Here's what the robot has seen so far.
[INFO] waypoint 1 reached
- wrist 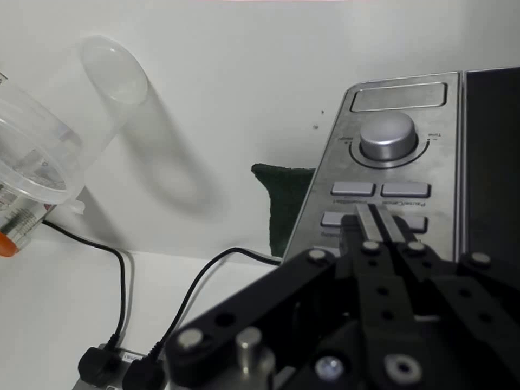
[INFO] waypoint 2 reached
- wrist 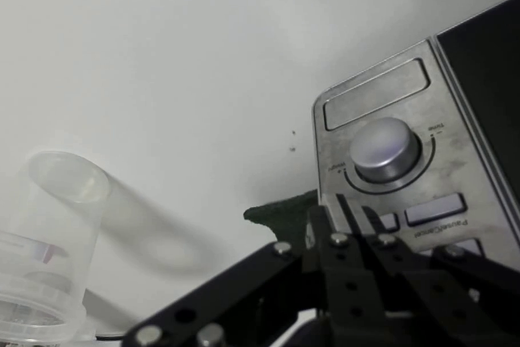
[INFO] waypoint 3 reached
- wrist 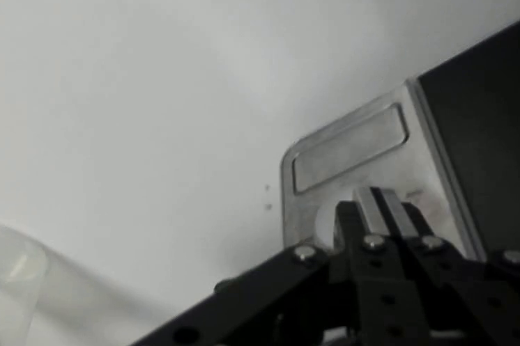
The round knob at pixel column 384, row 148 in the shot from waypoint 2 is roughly 3.1 cm across.
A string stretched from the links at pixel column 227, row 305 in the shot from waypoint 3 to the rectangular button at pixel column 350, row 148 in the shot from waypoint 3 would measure 14.1 cm.
